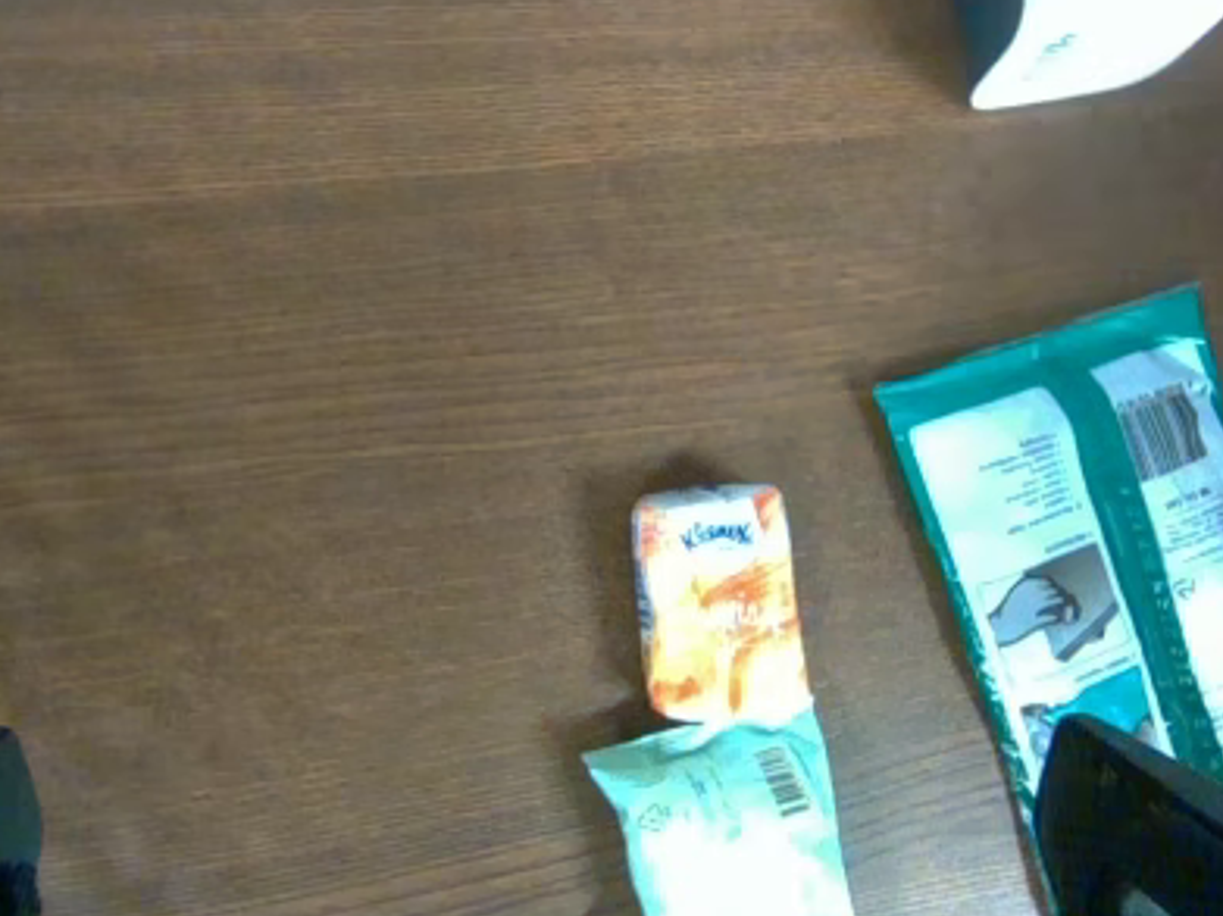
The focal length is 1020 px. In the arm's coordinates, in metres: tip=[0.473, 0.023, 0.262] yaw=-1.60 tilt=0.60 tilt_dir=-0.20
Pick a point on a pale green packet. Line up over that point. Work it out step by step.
Pale green packet: pixel (717, 792)
Where the gripper would land: (447, 617)
Gap right in the image ≈ 0.090 m
Gap up in the image ≈ -0.055 m
Image right, in the arm's axes = (cos(yaw), sin(yaw)) = (cos(-1.60), sin(-1.60)) = (-0.029, -1.000)
Image up, in the arm's axes = (-sin(yaw), cos(yaw)) = (1.000, -0.029)
Move = gap right × image right + gap up × image up = 0.090 × (-0.029, -1.000) + (-0.055) × (1.000, -0.029) = (-0.058, -0.088) m
Goal = tip + move = (0.473, 0.023) + (-0.058, -0.088) = (0.415, -0.065) m
Length of the move = √((-0.058)² + (-0.088)²) = 0.105 m
Lined up already (within 0.02 m)? 0.105 ≥ 0.02, so no
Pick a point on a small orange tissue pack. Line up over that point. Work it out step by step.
Small orange tissue pack: pixel (711, 533)
Where the gripper would land: (447, 617)
Gap right in the image ≈ 0.088 m
Gap up in the image ≈ 0.030 m
Image right, in the arm's axes = (cos(yaw), sin(yaw)) = (cos(-1.60), sin(-1.60)) = (-0.029, -1.000)
Image up, in the arm's axes = (-sin(yaw), cos(yaw)) = (1.000, -0.029)
Move = gap right × image right + gap up × image up = 0.088 × (-0.029, -1.000) + 0.030 × (1.000, -0.029) = (0.027, -0.089) m
Goal = tip + move = (0.473, 0.023) + (0.027, -0.089) = (0.500, -0.066) m
Length of the move = √(0.027² + (-0.089)²) = 0.093 m
Lined up already (within 0.02 m)? 0.093 ≥ 0.02, so no
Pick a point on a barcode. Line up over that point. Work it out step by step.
Barcode: pixel (1162, 429)
Where the gripper would land: (447, 617)
Gap right in the image ≈ 0.271 m
Gap up in the image ≈ 0.072 m
Image right, in the arm's axes = (cos(yaw), sin(yaw)) = (cos(-1.60), sin(-1.60)) = (-0.029, -1.000)
Image up, in the arm's axes = (-sin(yaw), cos(yaw)) = (1.000, -0.029)
Move = gap right × image right + gap up × image up = 0.271 × (-0.029, -1.000) + 0.072 × (1.000, -0.029) = (0.064, -0.273) m
Goal = tip + move = (0.473, 0.023) + (0.064, -0.273) = (0.537, -0.250) m
Length of the move = √(0.064² + (-0.273)²) = 0.280 m
Lined up already (within 0.02 m)? 0.280 ≥ 0.02, so no
